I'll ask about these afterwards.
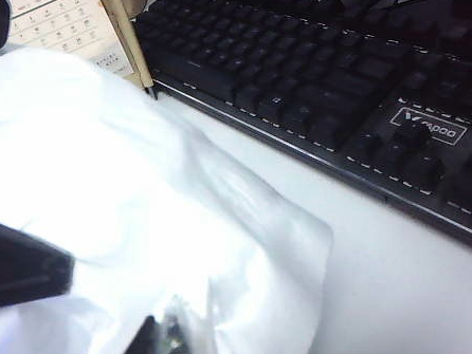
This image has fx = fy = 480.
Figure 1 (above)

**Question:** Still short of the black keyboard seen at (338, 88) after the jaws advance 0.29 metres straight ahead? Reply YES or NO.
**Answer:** NO.

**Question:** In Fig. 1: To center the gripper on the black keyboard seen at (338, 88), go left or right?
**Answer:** Right.

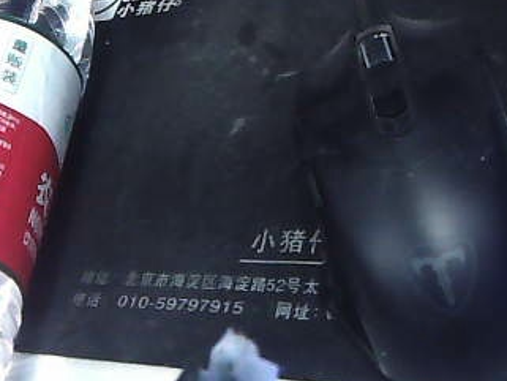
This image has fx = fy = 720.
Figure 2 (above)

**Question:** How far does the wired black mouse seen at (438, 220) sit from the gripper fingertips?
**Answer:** 0.088 metres.

